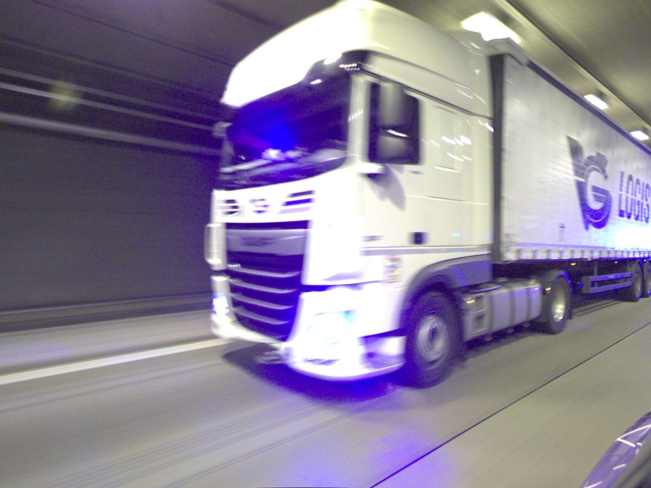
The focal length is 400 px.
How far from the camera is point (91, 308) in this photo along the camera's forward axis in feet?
25.3

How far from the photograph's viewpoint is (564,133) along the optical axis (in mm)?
6769

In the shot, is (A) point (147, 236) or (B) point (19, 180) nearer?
(B) point (19, 180)

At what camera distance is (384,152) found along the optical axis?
3774mm

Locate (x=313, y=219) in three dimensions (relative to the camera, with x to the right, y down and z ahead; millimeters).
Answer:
(-129, -244, 4136)

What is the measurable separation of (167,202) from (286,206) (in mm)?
5713

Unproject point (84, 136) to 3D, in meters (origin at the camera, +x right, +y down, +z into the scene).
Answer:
(-4.81, -2.08, 7.82)

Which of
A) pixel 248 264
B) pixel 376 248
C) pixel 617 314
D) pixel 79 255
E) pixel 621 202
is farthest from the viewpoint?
pixel 621 202

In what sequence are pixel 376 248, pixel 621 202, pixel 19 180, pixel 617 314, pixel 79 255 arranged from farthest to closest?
pixel 621 202 > pixel 617 314 > pixel 79 255 > pixel 19 180 > pixel 376 248

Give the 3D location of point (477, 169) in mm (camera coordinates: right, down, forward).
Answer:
(1800, -851, 4896)

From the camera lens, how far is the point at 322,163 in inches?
164

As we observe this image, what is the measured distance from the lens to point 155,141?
8686mm

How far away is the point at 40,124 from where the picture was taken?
7.24m

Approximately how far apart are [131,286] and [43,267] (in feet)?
5.49

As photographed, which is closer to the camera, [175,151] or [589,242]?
[589,242]

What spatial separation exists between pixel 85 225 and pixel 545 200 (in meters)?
8.41

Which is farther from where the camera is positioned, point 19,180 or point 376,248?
point 19,180

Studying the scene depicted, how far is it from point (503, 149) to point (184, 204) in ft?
22.9

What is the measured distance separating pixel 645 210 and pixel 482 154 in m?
8.31

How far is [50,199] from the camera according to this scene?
7590 mm

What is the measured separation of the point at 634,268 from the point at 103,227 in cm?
1265

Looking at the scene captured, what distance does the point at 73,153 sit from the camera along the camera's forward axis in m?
7.87

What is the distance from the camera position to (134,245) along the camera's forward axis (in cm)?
864
